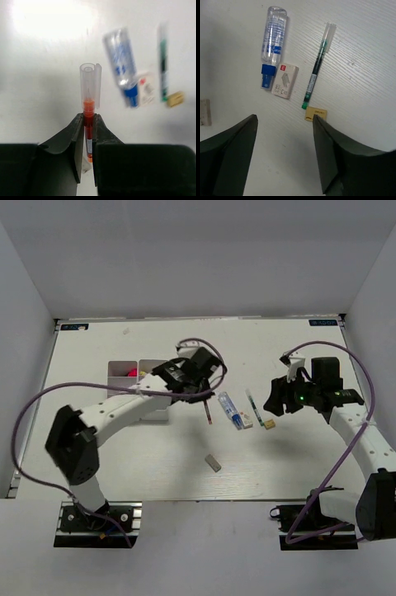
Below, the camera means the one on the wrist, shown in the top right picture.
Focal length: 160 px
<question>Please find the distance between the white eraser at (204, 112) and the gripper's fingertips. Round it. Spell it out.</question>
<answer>twenty-three centimetres</answer>
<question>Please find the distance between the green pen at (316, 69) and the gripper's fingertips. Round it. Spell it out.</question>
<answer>thirteen centimetres</answer>
